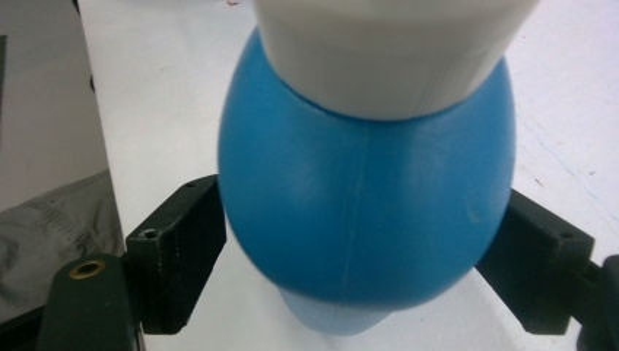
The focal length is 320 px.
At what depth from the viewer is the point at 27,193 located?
97.6 centimetres

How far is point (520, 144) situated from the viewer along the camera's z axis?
23.3 centimetres

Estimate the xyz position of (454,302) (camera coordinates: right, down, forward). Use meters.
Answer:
(0.086, 0.075, 0.186)

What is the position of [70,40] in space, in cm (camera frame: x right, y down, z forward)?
(-97.1, -55.0, 128.4)

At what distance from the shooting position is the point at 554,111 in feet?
0.805

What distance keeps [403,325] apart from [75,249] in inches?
12.79

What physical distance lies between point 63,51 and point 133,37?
4.259 ft

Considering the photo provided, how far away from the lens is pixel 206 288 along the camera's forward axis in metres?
0.196

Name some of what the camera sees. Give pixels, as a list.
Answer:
- bottle [365, 190]

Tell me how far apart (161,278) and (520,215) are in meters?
0.083

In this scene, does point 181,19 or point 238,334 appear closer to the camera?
point 238,334

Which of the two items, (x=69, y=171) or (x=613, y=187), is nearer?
(x=613, y=187)

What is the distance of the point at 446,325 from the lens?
0.181 m

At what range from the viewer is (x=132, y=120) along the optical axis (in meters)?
0.258

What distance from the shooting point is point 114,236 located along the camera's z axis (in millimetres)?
343

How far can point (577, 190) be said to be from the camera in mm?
215

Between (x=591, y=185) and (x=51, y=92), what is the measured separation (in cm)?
151.3
